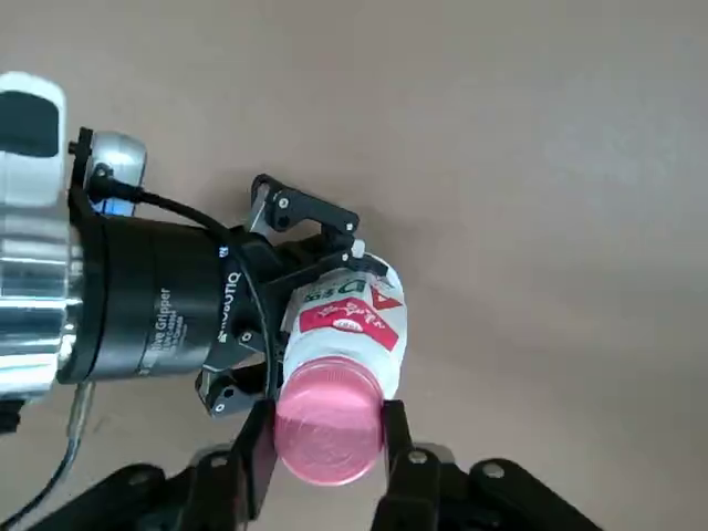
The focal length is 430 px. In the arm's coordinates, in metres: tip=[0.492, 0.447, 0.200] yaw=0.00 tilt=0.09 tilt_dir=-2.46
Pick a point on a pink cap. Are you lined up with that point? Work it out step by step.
Pink cap: at (328, 423)
Where the gripper would land: (332, 417)
Gap right in the image ≈ 0.000 m
Gap up in the image ≈ 0.004 m
Image right, in the arm's axes = (cos(yaw), sin(yaw)) = (cos(0.00), sin(0.00)) = (1.000, 0.000)
Image up, in the arm's axes = (-sin(yaw), cos(yaw)) = (0.000, 1.000)
Move = gap right · image right + gap up · image up = 0.000 · (1.000, 0.000) + 0.004 · (0.000, 1.000) = (0.000, 0.004) m
Goal = tip + move = (0.492, 0.447) + (0.000, 0.004) = (0.492, 0.451) m
Length of the move = √(0.000² + 0.004²) = 0.004 m
Lined up (within 0.02 m)? 0.004 < 0.02, so yes
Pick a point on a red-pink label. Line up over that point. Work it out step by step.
Red-pink label: at (350, 314)
Where the gripper would land: (332, 417)
Gap right in the image ≈ 0.003 m
Gap up in the image ≈ 0.027 m
Image right, in the arm's axes = (cos(yaw), sin(yaw)) = (cos(0.00), sin(0.00)) = (1.000, 0.000)
Image up, in the arm's axes = (-sin(yaw), cos(yaw)) = (0.000, 1.000)
Move = gap right · image right + gap up · image up = 0.003 · (1.000, 0.000) + 0.027 · (0.000, 1.000) = (0.003, 0.027) m
Goal = tip + move = (0.492, 0.447) + (0.003, 0.027) = (0.495, 0.474) m
Length of the move = √(0.003² + 0.027²) = 0.027 m
Lined up before moving (within 0.02 m)? 0.027 ≥ 0.02, so no
